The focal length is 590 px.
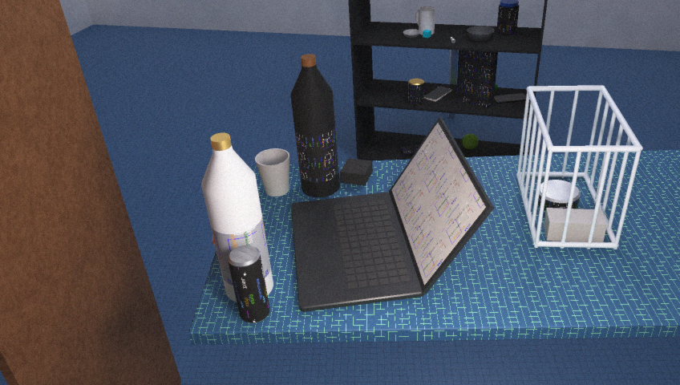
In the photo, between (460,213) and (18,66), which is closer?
(460,213)

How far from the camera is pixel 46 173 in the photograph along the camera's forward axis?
1.20 metres

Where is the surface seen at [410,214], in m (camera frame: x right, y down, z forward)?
(0.140, 0.044, 1.177)

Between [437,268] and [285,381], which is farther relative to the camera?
[285,381]

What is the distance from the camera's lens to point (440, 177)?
3.693ft

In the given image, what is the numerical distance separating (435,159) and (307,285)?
35.3 cm

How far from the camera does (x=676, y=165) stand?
134.2 centimetres

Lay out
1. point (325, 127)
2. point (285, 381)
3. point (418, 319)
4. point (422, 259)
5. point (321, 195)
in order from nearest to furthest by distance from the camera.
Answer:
1. point (418, 319)
2. point (422, 259)
3. point (325, 127)
4. point (321, 195)
5. point (285, 381)

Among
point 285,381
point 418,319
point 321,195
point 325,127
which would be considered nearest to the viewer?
point 418,319

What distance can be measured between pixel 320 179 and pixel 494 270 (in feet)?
1.39

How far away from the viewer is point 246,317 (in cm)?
100.7

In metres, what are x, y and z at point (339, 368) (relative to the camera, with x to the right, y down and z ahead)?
(-0.001, 0.577, 1.950)

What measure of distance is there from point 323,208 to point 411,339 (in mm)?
377

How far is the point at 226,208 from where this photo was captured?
3.105ft

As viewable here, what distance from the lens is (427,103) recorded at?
2838 millimetres

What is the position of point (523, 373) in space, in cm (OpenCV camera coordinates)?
(58.1, 57.3, 188.7)

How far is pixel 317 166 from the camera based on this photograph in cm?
128.2

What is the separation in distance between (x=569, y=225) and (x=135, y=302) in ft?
3.69

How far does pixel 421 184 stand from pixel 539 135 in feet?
0.79

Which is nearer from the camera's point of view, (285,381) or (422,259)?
(422,259)

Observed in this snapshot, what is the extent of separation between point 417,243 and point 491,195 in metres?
0.27

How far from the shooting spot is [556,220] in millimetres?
1130

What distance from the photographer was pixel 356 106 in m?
2.90
